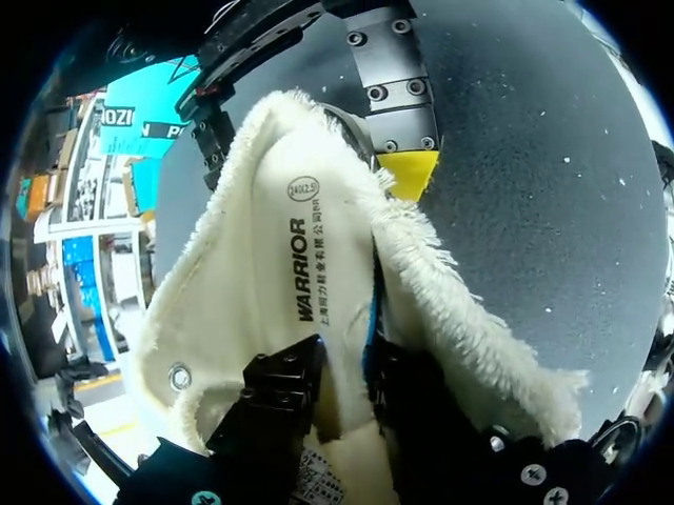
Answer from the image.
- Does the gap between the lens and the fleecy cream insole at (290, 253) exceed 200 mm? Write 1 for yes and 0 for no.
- 0
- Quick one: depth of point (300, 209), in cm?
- 9.9 cm
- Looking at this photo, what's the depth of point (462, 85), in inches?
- 2.9 in
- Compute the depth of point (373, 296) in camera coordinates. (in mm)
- 94 mm
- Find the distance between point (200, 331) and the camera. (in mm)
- 73 mm
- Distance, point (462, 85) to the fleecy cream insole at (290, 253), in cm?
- 12.3 cm
